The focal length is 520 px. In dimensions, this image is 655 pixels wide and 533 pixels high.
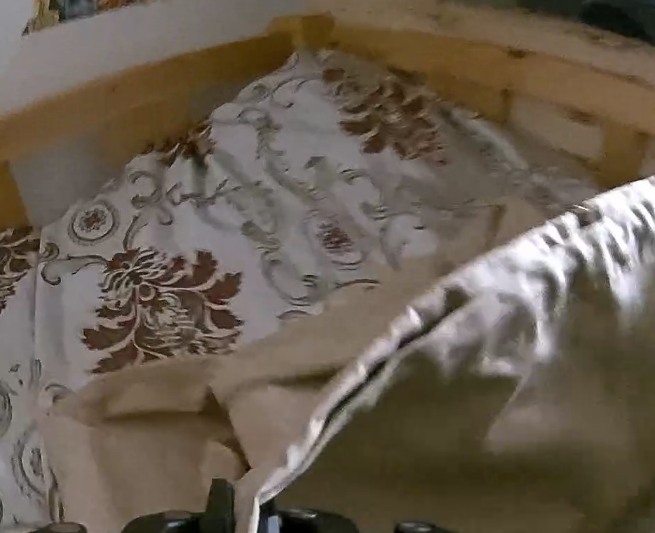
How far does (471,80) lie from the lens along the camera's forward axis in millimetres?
655

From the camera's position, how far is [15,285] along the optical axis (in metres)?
0.47

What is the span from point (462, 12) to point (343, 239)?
1.252 ft

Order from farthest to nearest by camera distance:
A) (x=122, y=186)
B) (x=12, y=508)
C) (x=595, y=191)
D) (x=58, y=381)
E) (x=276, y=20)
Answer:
(x=276, y=20) → (x=122, y=186) → (x=595, y=191) → (x=58, y=381) → (x=12, y=508)

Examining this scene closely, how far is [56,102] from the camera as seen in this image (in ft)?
1.82

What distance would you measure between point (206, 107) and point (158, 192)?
18.7 centimetres

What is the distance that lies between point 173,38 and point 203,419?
0.58 meters

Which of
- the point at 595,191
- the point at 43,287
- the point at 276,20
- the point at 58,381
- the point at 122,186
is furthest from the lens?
the point at 276,20

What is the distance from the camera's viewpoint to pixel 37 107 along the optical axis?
53.9 cm

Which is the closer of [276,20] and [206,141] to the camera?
[206,141]

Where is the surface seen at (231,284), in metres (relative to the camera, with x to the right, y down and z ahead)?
(-0.090, 0.017, 0.486)

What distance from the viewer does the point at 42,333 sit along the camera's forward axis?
1.410ft

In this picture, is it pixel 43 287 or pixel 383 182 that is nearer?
pixel 43 287

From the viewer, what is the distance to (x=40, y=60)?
0.57 metres

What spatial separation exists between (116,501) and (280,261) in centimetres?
28.6

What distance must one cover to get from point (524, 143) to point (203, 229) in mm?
408

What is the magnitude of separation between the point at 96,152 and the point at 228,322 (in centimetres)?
33.3

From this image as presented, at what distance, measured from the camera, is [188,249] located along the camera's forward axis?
1.676ft

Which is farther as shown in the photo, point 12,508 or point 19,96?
point 19,96

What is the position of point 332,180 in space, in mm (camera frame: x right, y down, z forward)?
(8, -97, 580)

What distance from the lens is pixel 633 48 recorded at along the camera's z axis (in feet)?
1.65

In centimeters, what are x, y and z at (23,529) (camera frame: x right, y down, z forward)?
(-21.4, 18.2, 28.8)

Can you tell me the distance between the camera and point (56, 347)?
0.42m
